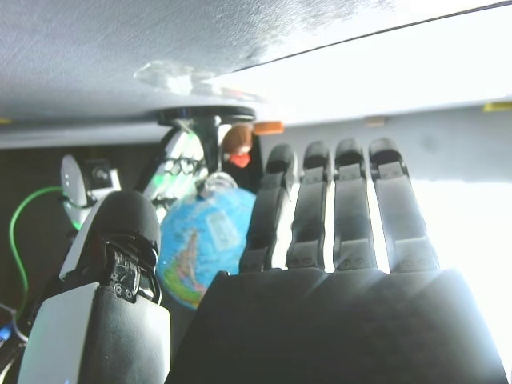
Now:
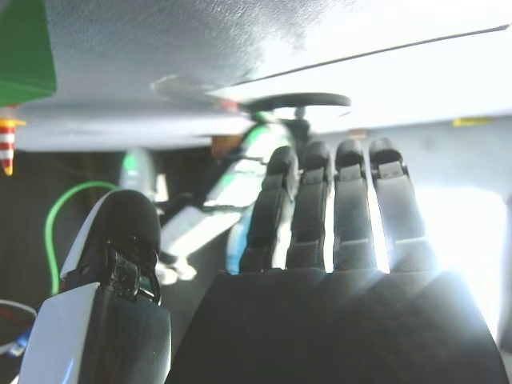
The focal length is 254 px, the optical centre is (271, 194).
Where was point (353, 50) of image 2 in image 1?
[394, 18]
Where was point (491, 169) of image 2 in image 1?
out of view
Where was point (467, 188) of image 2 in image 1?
[493, 178]
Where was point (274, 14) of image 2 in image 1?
out of view
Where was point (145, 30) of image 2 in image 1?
out of view
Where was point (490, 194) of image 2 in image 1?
out of view
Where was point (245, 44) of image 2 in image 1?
[246, 13]
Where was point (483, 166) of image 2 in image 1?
out of view
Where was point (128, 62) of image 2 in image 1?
[96, 45]
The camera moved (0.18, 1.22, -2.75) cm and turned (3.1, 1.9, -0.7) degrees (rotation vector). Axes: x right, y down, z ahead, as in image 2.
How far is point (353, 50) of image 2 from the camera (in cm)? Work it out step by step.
Match in image 1: (394, 18)
Lens distortion: too large to triangulate
Depth by eye ~ 11.5 cm
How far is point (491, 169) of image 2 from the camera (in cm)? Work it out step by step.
Match in image 1: out of view, so can't triangulate
Depth by eye ~ 43.2 cm
